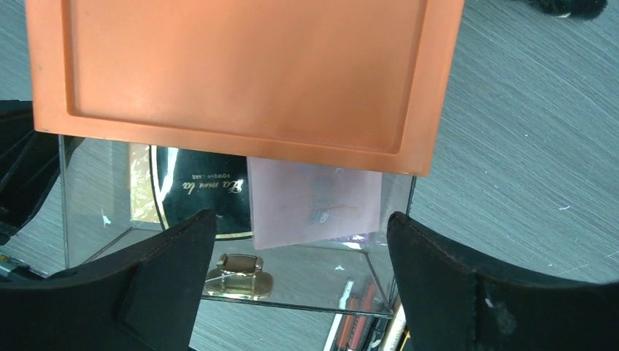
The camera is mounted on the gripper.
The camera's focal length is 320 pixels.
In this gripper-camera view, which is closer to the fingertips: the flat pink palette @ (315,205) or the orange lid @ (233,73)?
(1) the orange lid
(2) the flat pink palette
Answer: (2) the flat pink palette
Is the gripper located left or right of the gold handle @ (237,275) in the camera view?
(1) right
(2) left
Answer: (1) right
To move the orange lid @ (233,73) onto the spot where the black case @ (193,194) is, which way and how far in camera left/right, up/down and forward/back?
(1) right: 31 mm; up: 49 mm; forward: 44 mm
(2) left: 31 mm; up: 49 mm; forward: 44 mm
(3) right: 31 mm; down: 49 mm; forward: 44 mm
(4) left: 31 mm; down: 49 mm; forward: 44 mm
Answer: (4) left: 31 mm; down: 49 mm; forward: 44 mm
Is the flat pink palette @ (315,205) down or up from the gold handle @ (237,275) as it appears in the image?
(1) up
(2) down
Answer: (1) up
